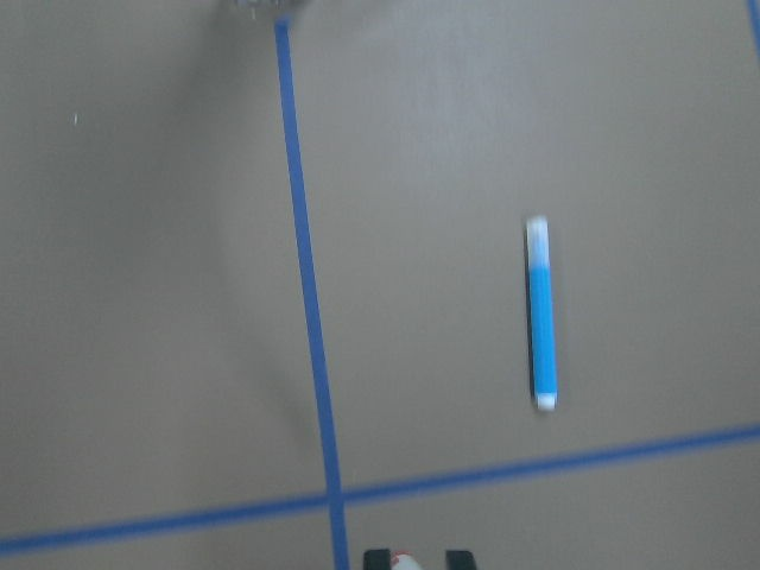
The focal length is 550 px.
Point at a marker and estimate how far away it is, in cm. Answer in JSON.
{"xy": [537, 228], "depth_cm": 42.1}
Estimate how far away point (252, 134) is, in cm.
42.4
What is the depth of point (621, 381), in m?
0.409
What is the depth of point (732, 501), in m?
0.399
